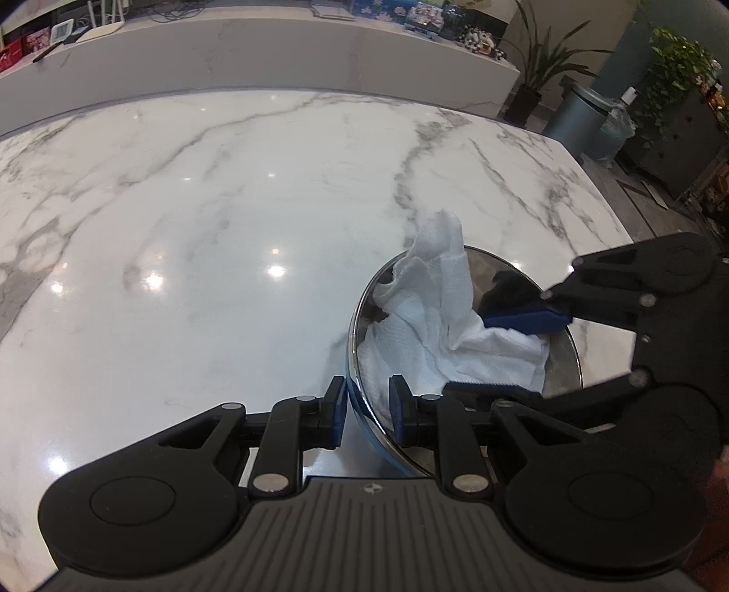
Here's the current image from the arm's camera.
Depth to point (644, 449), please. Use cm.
I'd say 7.4 centimetres.

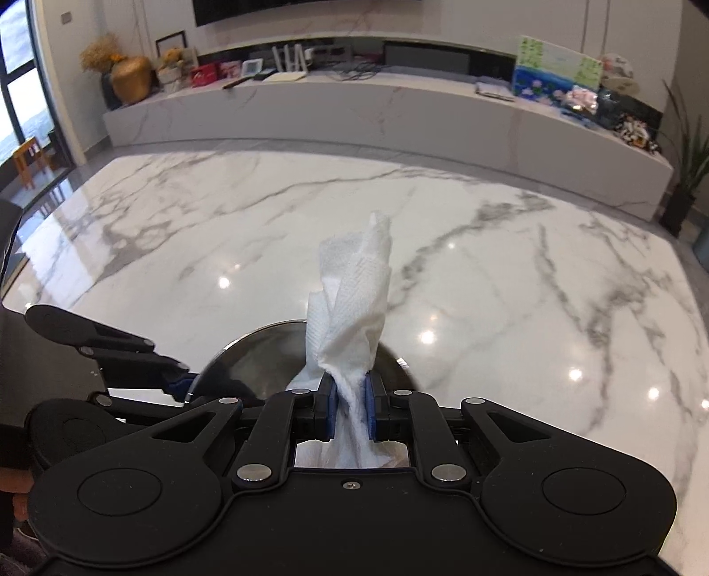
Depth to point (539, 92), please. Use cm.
I'd say 104.8 centimetres.

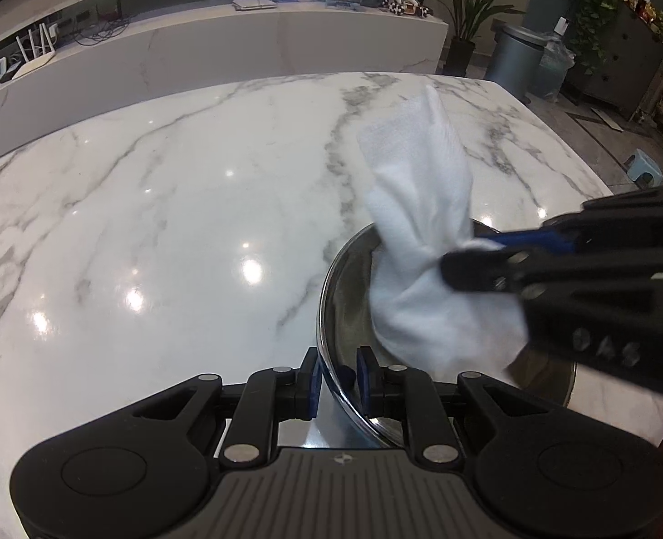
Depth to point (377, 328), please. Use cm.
I'd say 17.7 centimetres.

